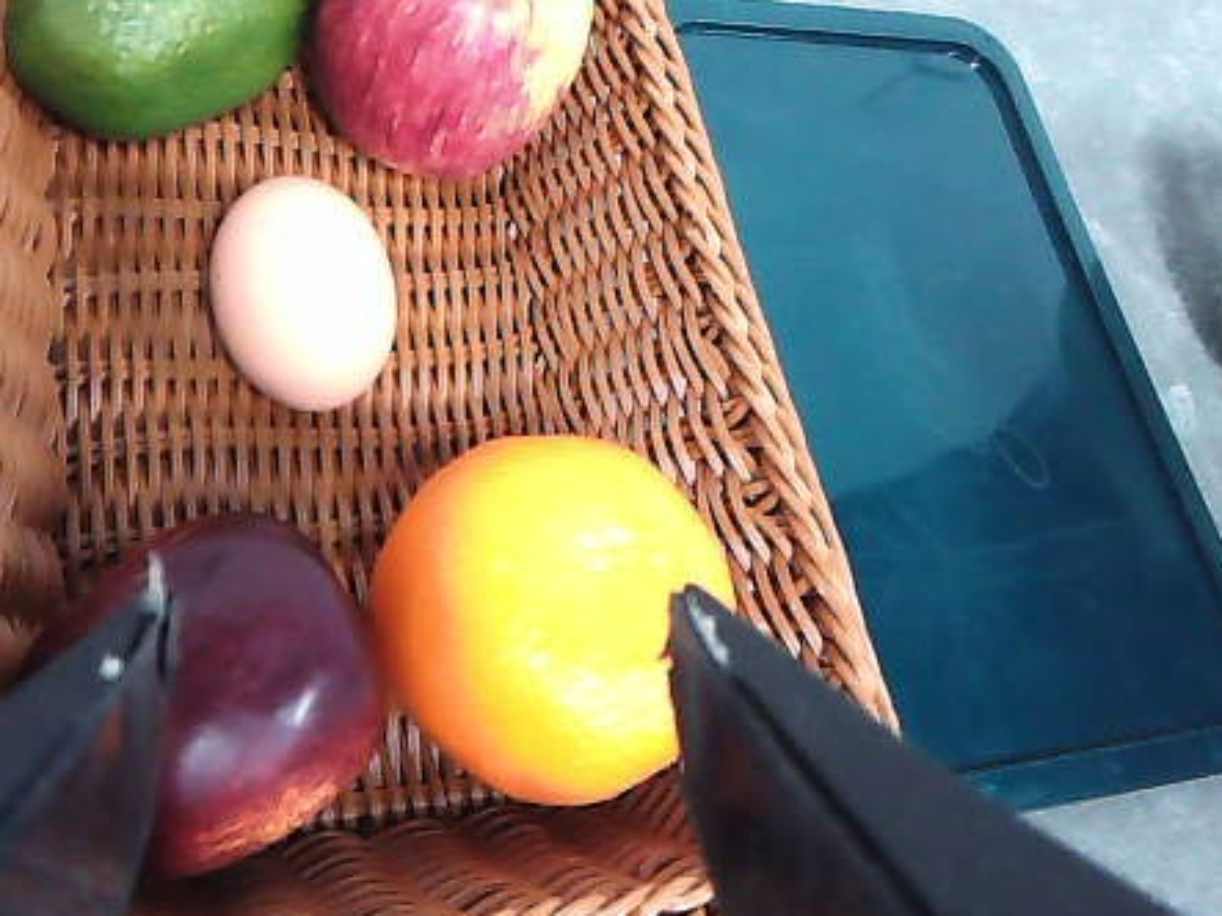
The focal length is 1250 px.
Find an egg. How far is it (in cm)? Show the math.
Pixel: (307, 293)
Edges: (302, 177), (302, 409)
Size in pixels = 409 − 177 = 232 px
True size ≈ 5.7 cm
Depth = focal length × true size ÷ size in pixels = 1250 × 5.7 ÷ 232 = 30.7 cm
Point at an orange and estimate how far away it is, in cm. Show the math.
Pixel: (550, 622)
Edges: (478, 779), (609, 443)
Size in pixels = √((609 − 478)² + (779 − 443)²) = 361 px
True size ≈ 7.5 cm
Depth = focal length × true size ÷ size in pixels = 1250 × 7.5 ÷ 361 = 26.0 cm
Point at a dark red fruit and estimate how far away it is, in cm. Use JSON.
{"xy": [255, 693], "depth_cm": 22.2}
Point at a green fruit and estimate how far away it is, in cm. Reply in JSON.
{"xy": [161, 6], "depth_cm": 29.4}
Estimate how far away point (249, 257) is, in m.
0.294
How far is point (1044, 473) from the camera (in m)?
0.400
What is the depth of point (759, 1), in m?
0.453
